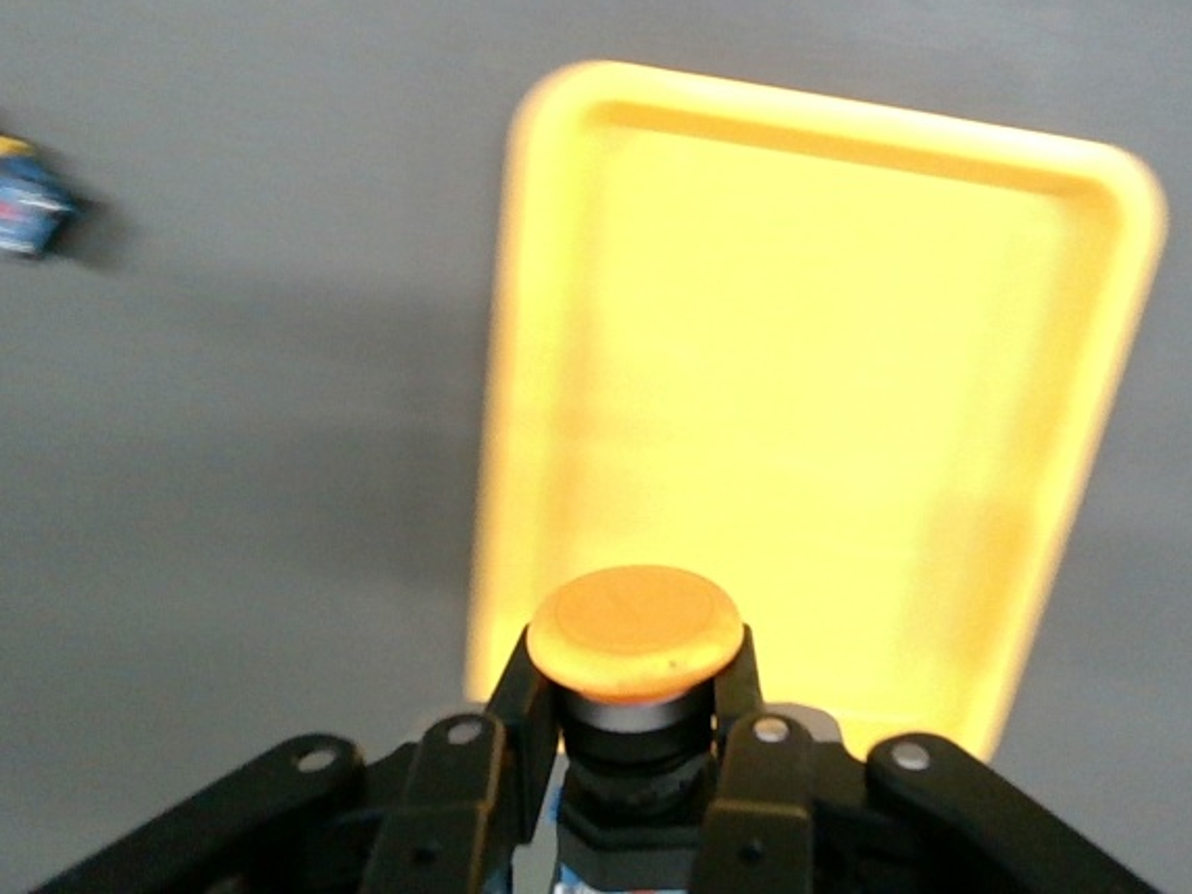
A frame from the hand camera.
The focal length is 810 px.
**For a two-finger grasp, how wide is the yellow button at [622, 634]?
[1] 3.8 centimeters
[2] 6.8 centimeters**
[1] 3.8 centimeters

